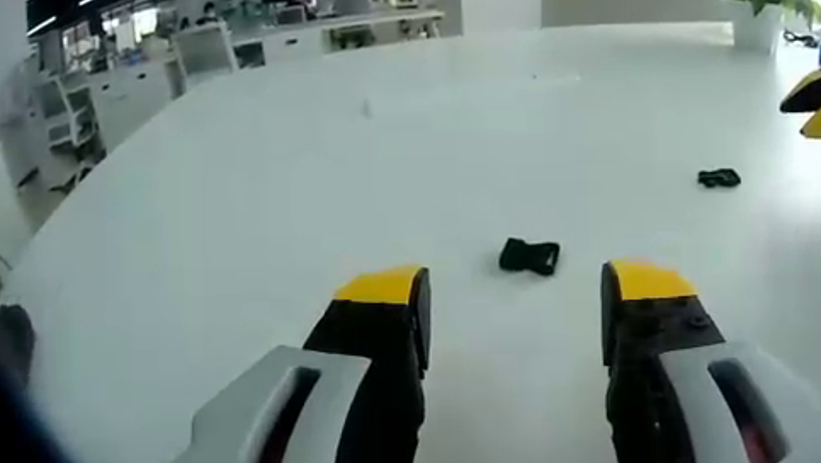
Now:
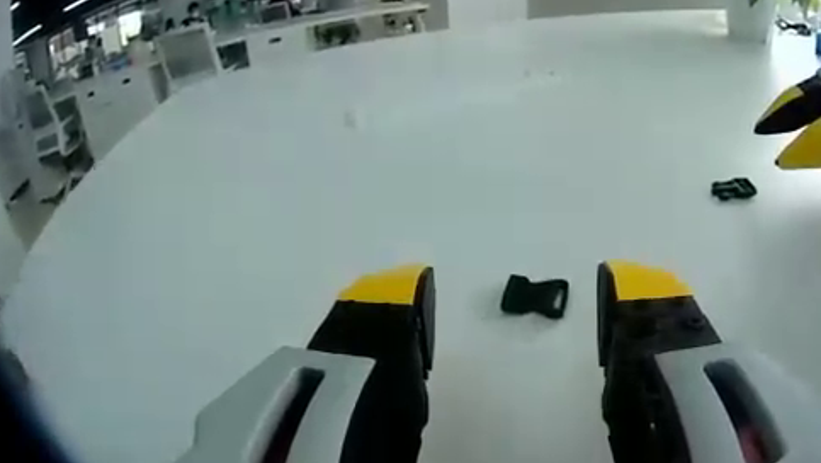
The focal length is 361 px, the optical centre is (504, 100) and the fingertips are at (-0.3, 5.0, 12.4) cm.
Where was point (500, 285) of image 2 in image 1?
[498, 247]
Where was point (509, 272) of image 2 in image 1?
[507, 236]
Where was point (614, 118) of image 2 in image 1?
[616, 116]
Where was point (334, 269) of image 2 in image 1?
[341, 262]
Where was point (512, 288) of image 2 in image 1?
[509, 249]
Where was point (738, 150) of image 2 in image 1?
[743, 145]
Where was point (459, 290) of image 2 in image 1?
[462, 252]
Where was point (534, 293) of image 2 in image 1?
[529, 253]
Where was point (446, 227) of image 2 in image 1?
[450, 215]
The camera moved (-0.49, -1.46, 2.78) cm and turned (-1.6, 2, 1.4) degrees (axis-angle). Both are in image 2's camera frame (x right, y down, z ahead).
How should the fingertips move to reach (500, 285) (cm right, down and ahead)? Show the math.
In image 1: (498, 247)
Lens distortion: too large to triangulate
Depth by eye ≈ 16.2 cm
Right of the camera ≈ -0.2 cm
Down from the camera ≈ 9.1 cm
From the fingertips = (right, down, depth) - fingertips = (-0.2, 9.1, 16.2) - (-0.3, 5.0, 12.4) = (0.1, 4.1, 3.8) cm
If I closed now, would that point be between the fingertips? no
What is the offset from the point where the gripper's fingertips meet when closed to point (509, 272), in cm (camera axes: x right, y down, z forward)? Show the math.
In image 1: (507, 236)
Lens distortion: too large to triangulate
Depth by eye ≈ 17.0 cm
Right of the camera ≈ 0.3 cm
Down from the camera ≈ 8.8 cm
From the fingertips = (right, down, depth) - fingertips = (0.3, 8.8, 17.0) - (-0.3, 5.0, 12.4) = (0.6, 3.8, 4.6) cm
If I closed now, would that point be between the fingertips? no
